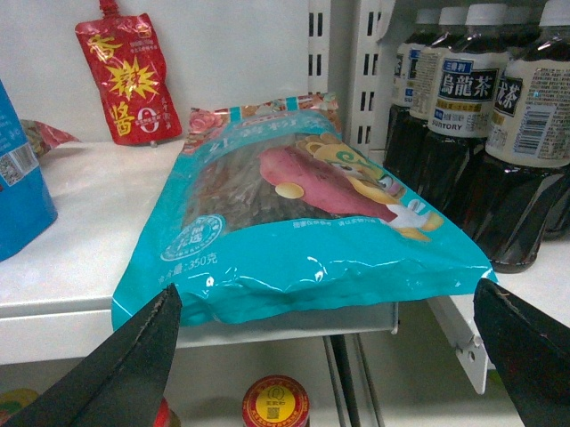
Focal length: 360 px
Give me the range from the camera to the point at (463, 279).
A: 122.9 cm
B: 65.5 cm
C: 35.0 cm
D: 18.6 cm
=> D: 18.6 cm
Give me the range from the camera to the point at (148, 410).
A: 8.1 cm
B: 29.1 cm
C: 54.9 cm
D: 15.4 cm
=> A: 8.1 cm
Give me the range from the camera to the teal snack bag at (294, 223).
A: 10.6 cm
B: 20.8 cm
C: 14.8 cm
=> B: 20.8 cm
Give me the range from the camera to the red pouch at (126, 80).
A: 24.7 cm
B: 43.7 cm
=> B: 43.7 cm
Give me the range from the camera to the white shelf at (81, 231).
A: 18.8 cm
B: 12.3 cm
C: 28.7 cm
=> C: 28.7 cm
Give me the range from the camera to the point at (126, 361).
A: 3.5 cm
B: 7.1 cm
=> B: 7.1 cm
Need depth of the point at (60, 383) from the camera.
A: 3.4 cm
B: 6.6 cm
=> B: 6.6 cm
